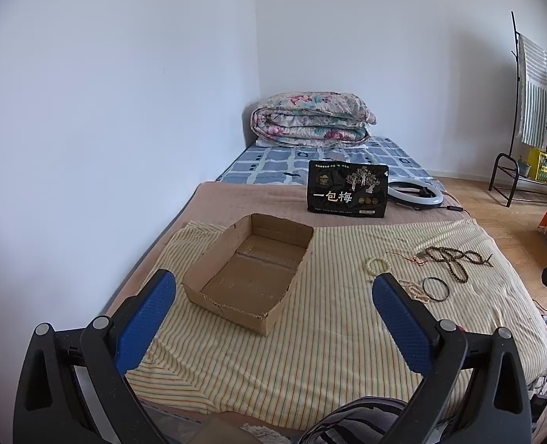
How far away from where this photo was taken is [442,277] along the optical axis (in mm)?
431

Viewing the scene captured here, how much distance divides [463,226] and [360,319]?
0.498m

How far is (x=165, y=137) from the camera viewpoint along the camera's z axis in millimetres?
609

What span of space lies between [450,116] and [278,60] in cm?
151.6

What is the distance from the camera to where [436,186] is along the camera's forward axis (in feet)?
2.824

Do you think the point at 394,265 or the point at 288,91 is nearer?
the point at 394,265

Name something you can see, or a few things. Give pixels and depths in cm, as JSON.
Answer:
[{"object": "empty cardboard box", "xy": [249, 273], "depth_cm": 48.7}]

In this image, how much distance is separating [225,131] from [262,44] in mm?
989

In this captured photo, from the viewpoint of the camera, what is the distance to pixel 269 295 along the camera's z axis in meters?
0.435

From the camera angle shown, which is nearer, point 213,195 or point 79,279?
point 79,279

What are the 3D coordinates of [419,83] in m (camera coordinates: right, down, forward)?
(1.168, -1.071, 1.405)

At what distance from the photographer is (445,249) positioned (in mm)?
500

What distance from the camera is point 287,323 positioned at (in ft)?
1.271

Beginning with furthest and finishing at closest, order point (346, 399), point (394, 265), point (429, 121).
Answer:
point (429, 121), point (394, 265), point (346, 399)

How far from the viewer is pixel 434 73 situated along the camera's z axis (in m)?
1.323

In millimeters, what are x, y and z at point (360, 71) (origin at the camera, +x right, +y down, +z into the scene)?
(667, -1121, 1457)

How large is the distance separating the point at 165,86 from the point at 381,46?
165.5 cm

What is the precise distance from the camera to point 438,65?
4.181ft
